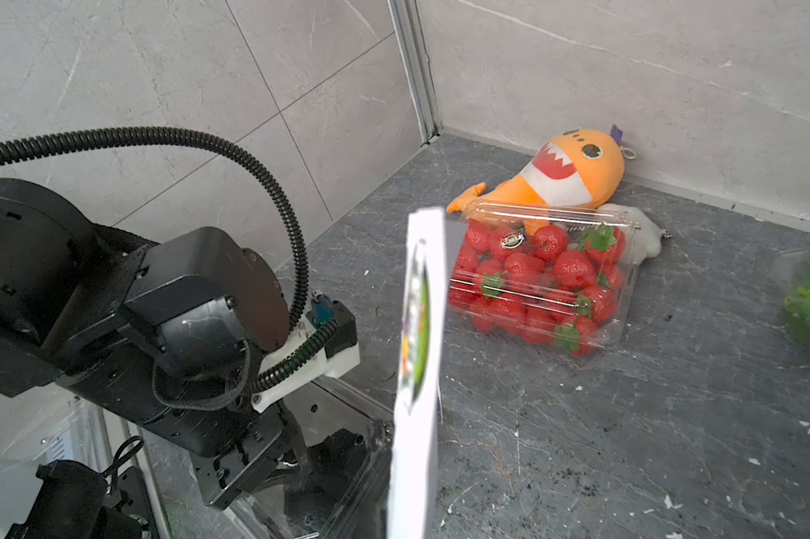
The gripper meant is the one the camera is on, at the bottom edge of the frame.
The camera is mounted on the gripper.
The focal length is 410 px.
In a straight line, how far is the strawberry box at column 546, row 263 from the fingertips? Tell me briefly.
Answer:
Around 408 millimeters to the strawberry box at column 546, row 263.
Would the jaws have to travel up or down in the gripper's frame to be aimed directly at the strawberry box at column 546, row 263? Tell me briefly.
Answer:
You'd move down.
